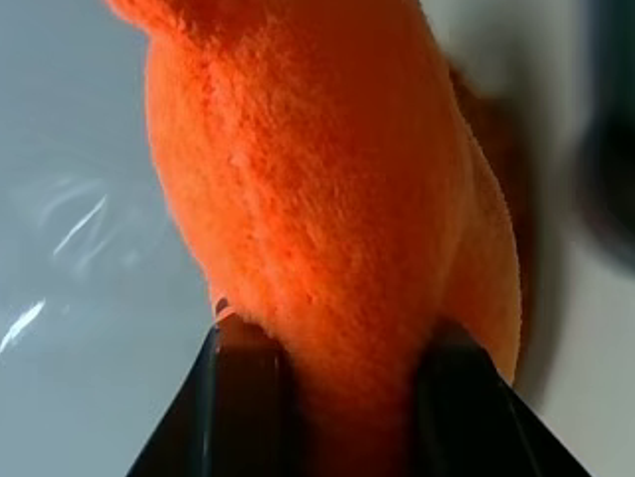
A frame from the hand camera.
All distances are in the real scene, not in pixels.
range the spot at pixel (335, 74) to the spot at pixel (402, 222) ... 1.6 centimetres.
distance the spot at pixel (364, 171) to the spot at pixel (256, 117) ... 1.2 centimetres.
distance the spot at pixel (228, 192) to the spot at pixel (424, 454) ... 3.2 centimetres.
camera range to the spot at pixel (228, 192) ... 7.8 centimetres.
measured depth of the spot at pixel (256, 117) ... 7.6 centimetres.
distance from camera to the spot at pixel (424, 454) ... 7.3 centimetres.
